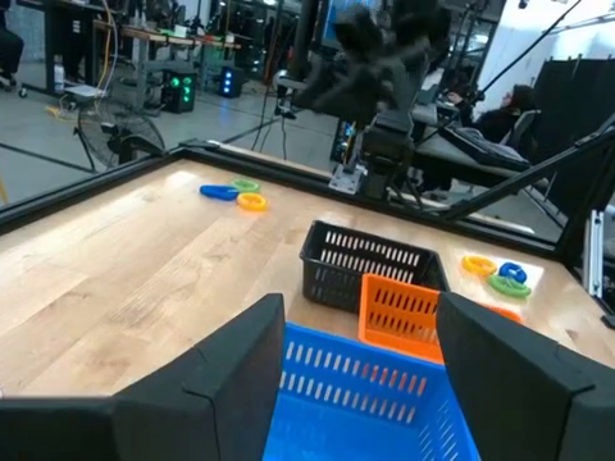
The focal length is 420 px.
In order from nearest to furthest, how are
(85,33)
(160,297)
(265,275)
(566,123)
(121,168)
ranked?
(160,297) → (265,275) → (121,168) → (566,123) → (85,33)

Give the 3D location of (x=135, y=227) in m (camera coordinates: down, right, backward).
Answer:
(-0.004, -0.206, -0.502)

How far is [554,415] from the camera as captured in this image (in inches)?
2.34

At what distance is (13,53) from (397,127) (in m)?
4.645

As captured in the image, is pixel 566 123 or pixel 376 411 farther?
pixel 566 123

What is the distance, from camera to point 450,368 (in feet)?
0.315

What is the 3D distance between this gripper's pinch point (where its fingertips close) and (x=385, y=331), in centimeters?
31.7

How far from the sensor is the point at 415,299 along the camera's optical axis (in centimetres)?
39.7

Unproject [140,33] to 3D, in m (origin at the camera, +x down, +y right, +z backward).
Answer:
(-2.011, -1.708, -4.278)

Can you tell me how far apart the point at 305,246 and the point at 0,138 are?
11.197ft

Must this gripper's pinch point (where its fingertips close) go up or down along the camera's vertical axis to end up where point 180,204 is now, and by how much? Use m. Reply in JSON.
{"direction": "up", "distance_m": 0.057}

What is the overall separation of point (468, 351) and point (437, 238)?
25.21 inches

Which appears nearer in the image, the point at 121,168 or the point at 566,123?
the point at 121,168

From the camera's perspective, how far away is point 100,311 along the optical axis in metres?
0.354

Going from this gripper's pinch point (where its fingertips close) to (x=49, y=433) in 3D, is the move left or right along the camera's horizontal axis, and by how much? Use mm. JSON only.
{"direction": "left", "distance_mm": 36}

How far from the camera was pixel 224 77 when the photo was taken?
513.2cm

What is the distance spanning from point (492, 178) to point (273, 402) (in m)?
1.131

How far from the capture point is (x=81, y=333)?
327 mm

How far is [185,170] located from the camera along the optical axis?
72.3 cm

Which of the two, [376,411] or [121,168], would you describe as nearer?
[376,411]

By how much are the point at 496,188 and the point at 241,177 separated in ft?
1.487

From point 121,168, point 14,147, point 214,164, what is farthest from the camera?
point 14,147

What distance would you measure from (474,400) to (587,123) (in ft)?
13.665

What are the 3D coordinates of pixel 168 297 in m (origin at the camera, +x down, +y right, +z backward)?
(0.063, -0.131, -0.394)

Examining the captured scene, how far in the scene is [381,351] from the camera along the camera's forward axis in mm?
294

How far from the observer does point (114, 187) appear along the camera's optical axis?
59.5cm

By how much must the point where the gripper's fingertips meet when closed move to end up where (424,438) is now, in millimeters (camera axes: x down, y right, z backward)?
(126, 69, -177)
